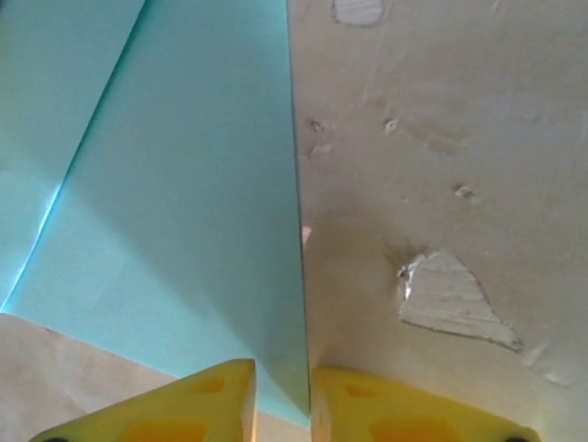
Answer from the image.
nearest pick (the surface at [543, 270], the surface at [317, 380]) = The surface at [543, 270]
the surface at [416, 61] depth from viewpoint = 6 cm
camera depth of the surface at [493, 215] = 7 cm
